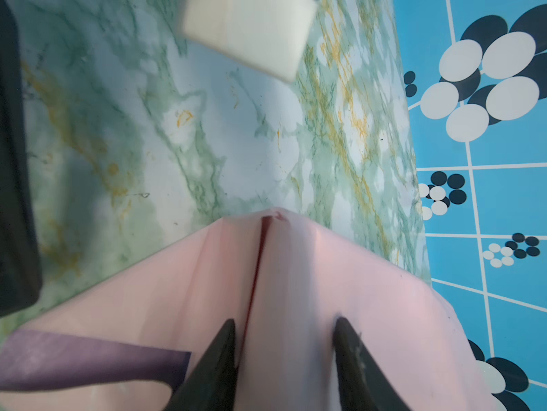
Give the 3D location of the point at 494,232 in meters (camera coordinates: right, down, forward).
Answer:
(0.362, 0.041, 0.357)

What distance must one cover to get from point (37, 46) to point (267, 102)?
0.121 metres

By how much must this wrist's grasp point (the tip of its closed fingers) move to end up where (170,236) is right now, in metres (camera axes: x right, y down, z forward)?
(-0.058, -0.033, 0.030)

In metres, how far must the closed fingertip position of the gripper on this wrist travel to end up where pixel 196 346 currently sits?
0.048

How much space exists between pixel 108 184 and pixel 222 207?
59 mm

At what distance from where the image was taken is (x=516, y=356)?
36.9cm

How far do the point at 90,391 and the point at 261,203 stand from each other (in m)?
0.118

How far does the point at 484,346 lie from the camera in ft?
1.305

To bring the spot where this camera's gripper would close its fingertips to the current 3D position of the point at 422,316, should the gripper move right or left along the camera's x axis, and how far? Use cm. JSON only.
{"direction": "right", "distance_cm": 8.6}

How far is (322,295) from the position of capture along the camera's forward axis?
8.7 cm

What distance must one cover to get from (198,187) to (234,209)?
0.087ft

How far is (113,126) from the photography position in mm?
112

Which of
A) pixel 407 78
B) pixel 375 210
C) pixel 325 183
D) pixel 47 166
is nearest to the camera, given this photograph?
pixel 47 166

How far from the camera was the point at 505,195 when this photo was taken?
0.339 meters

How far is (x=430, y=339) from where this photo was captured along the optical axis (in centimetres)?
13.6

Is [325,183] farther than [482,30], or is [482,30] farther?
[482,30]

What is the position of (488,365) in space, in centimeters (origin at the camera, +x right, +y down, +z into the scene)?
(38.9, 27.3, 40.1)

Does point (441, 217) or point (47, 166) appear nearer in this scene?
point (47, 166)

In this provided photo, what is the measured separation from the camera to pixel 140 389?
0.103 meters

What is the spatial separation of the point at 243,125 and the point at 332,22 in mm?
174

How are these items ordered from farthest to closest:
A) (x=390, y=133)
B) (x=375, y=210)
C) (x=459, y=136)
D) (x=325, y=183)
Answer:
(x=459, y=136), (x=390, y=133), (x=375, y=210), (x=325, y=183)

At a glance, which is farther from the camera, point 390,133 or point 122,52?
point 390,133

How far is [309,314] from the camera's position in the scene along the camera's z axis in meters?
0.080

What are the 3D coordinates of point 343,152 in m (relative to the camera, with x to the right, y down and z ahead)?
(0.074, -0.052, 0.237)

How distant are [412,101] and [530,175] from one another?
203 millimetres

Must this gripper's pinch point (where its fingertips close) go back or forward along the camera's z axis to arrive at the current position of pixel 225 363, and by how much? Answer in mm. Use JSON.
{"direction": "back", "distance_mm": 21}

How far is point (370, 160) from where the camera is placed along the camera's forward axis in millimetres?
273
